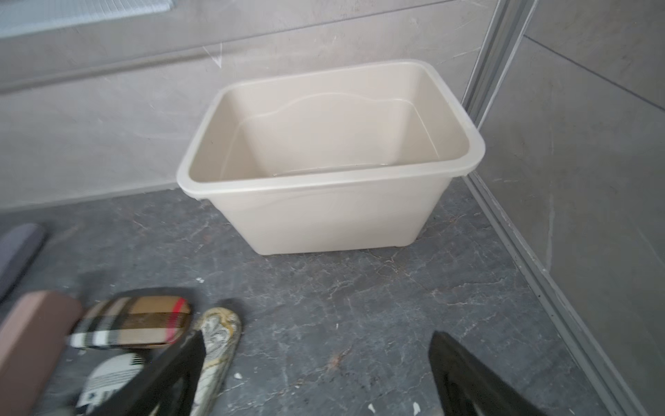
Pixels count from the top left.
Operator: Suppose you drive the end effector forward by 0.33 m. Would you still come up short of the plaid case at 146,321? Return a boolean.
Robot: False
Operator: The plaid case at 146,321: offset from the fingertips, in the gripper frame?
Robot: Left 22 cm / down 16 cm / forward 14 cm.
